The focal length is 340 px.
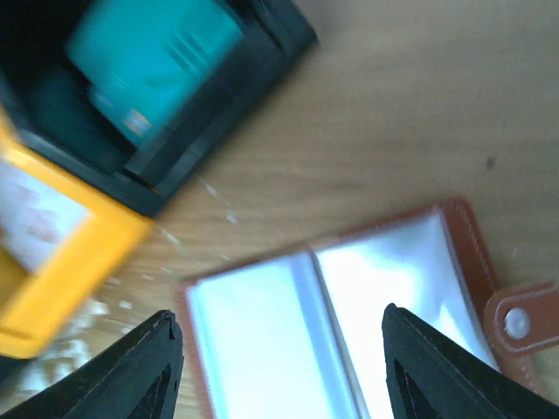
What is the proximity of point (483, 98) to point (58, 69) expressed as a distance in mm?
233

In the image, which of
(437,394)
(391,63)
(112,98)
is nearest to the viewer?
(437,394)

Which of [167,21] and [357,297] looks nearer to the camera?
[357,297]

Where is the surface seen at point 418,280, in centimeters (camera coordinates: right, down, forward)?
(6.1, 3.1, 15.1)

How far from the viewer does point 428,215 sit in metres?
0.153

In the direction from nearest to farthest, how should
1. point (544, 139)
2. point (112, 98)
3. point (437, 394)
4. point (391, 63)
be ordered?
1. point (437, 394)
2. point (544, 139)
3. point (391, 63)
4. point (112, 98)

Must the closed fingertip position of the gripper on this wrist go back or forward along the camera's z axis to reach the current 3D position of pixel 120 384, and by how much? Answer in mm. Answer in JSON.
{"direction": "back", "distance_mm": 31}

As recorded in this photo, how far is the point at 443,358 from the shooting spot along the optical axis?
65mm

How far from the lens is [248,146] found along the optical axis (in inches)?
7.48

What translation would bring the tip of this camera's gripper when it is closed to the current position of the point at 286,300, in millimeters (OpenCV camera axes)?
(2, 13, 79)

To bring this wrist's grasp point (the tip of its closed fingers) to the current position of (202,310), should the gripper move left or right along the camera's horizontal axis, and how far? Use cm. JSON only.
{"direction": "left", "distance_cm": 4.5}

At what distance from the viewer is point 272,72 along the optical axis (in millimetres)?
156

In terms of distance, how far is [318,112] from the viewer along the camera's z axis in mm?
176

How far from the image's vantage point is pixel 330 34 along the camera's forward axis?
177 mm

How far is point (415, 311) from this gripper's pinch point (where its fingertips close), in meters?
0.081

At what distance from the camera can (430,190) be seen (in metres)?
0.154

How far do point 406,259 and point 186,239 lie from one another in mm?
122

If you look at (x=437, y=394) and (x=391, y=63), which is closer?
(x=437, y=394)

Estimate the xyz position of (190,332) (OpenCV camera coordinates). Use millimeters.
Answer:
(-52, 70, 195)

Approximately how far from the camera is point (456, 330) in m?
0.143

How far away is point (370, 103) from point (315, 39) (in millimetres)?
40

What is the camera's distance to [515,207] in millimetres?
141

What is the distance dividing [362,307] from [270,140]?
9.8 cm

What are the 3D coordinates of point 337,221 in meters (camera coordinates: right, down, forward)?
(0.028, 0.005, 0.168)

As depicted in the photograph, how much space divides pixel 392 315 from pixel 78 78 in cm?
22.0

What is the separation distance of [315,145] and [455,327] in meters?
0.105
